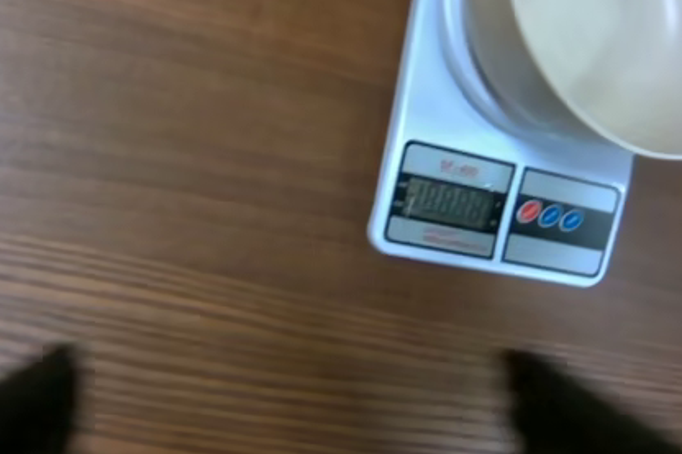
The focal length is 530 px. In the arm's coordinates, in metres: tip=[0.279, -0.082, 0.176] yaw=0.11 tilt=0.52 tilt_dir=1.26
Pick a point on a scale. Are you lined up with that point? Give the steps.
Scale: at (494, 210)
Spot straight below the gripper: (222, 256)
Offset right in the image ≈ 0.148 m
Offset up in the image ≈ 0.024 m
Image right, in the arm's axes = (cos(yaw), sin(yaw)) = (cos(0.11), sin(0.11)) = (0.994, 0.110)
Image up, in the arm's axes = (-sin(yaw), cos(yaw)) = (-0.110, 0.994)
Move = offset right × image right + offset up × image up = 0.148 × (0.994, 0.110) + 0.024 × (-0.110, 0.994) = (0.144, 0.040) m
Target = tip + move = (0.279, -0.082) + (0.144, 0.040) = (0.423, -0.042) m
Length of the move = √(0.144² + 0.040²) = 0.149 m
Lined up (within 0.02 m)? 0.149 ≥ 0.02, so no
